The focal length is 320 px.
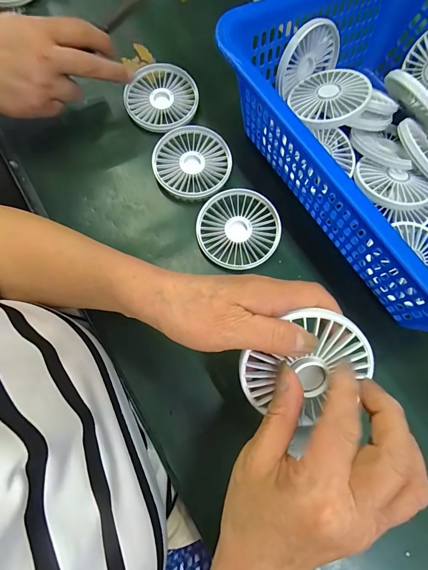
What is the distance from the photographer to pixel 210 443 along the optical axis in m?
0.294

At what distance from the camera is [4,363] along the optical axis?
179 millimetres

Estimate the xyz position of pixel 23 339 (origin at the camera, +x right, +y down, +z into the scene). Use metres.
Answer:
(-0.121, 0.035, 0.201)

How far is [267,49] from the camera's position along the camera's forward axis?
337 mm

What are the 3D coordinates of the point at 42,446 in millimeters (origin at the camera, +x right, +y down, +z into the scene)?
(-91, 85, 168)

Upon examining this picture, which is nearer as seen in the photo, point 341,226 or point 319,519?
point 319,519

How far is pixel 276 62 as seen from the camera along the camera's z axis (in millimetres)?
355

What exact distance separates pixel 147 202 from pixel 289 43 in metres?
0.227

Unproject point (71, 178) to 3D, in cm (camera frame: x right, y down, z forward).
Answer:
(-16.7, -12.5, 37.1)

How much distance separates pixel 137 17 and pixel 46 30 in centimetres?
30.2

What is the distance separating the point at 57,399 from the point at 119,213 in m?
0.220

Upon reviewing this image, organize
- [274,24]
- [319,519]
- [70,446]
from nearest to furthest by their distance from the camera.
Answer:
[319,519]
[70,446]
[274,24]

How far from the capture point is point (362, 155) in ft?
1.225

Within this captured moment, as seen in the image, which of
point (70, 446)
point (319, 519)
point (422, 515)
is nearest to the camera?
point (319, 519)

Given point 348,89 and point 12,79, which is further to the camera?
point 348,89

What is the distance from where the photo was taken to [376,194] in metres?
0.340

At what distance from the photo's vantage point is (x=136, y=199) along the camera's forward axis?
361 mm

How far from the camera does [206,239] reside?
1.134 ft

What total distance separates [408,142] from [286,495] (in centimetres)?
35.9

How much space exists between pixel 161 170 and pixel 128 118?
94 mm

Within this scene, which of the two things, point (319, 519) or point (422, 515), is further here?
point (422, 515)

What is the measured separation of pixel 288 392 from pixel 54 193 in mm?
331

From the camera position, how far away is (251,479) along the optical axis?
180 millimetres
